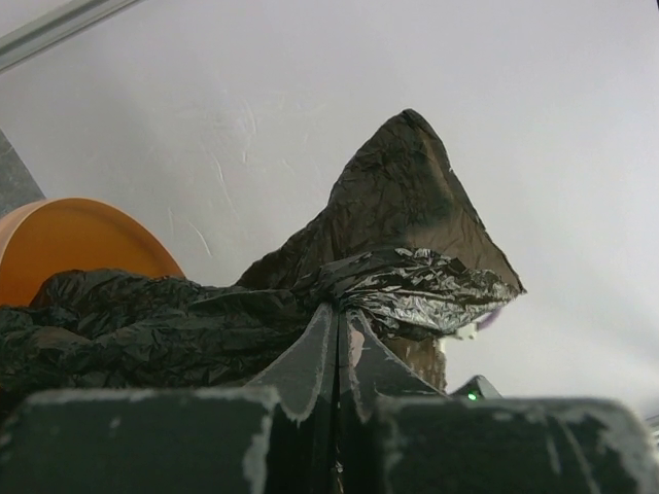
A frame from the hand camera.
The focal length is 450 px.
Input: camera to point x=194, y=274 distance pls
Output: Approximately 74.6 cm.
